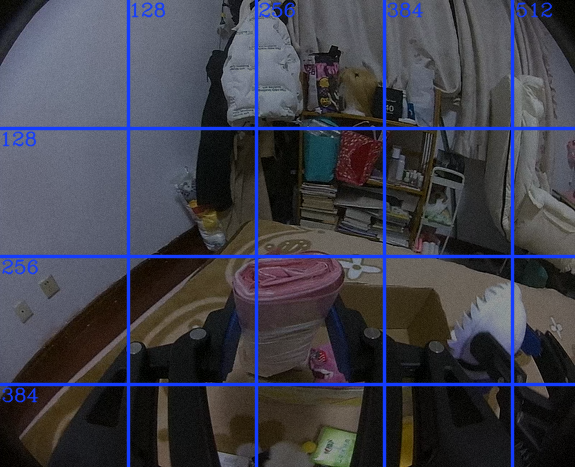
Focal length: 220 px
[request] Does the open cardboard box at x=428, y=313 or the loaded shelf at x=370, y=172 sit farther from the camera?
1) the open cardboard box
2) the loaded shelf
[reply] 2
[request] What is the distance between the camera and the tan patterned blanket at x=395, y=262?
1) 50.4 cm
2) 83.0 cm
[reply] 1
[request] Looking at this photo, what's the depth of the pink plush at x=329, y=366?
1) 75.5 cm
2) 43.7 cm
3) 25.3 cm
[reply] 3
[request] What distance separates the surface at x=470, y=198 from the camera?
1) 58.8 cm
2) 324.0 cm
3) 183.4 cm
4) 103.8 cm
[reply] 4
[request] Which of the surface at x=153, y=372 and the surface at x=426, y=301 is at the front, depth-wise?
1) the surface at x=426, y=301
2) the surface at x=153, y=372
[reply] 2
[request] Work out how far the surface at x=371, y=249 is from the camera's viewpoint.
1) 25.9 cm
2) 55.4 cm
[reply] 2
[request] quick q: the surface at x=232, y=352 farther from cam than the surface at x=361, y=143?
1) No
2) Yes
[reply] 1
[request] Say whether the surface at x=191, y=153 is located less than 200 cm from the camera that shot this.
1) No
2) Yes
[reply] 2
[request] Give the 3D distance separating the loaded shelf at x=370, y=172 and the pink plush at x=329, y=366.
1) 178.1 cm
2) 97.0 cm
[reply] 2
